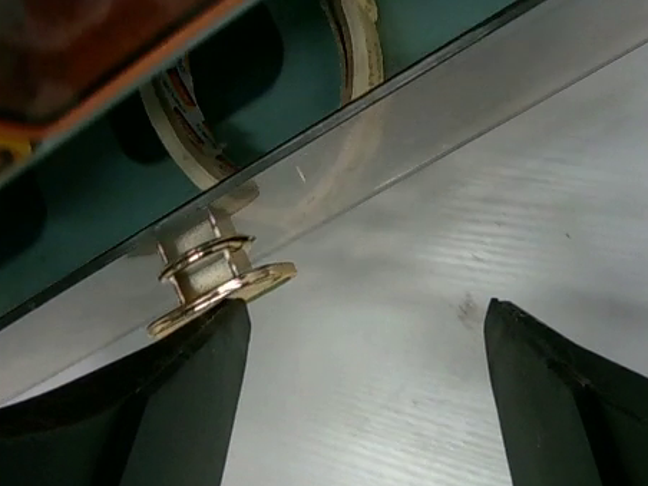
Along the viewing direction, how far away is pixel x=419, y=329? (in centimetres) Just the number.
25.5
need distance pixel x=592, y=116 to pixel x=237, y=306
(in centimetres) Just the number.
17.3
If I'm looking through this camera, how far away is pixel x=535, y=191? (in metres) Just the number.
0.237
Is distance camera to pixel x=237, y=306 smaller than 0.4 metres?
Yes
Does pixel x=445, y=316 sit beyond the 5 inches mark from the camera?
Yes
